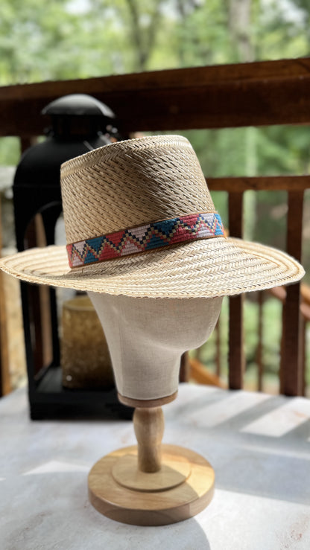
Given the wooden hat stand and the hat crown, the farther one from the lens is the wooden hat stand.
Pixel (290, 365) is more remote from the camera than pixel (233, 465) by 0.196 m.
The candle inside lantern @ (84, 347) appears at a camera distance of 1.172 m.
The distance from the hat crown @ (131, 186) to the candle inside lantern @ (84, 347) is 0.401 m.
The Euclidean distance from the wooden hat stand @ (150, 462) to pixel (290, 365) measures 0.365 m.
From the viewpoint of this photo, the geometric beaded band @ (145, 237) is 0.838 m away.
In the comparison between pixel (86, 222) and pixel (72, 149), the closer to the camera is pixel (86, 222).
